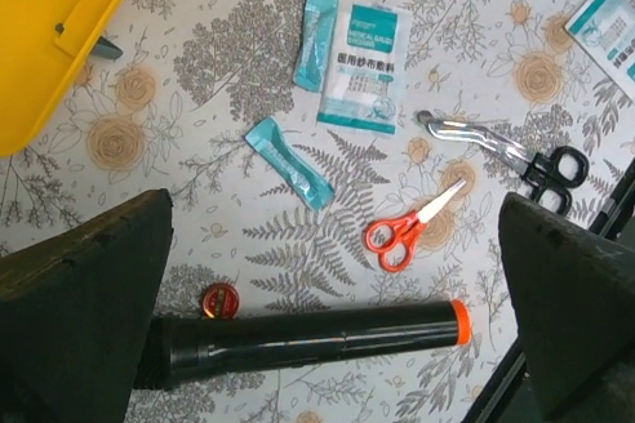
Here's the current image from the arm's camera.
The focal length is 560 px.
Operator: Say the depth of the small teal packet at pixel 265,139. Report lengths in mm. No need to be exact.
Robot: 405 millimetres
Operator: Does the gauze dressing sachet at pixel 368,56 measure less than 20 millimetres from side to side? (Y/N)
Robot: N
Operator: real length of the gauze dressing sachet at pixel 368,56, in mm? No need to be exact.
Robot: 95 millimetres
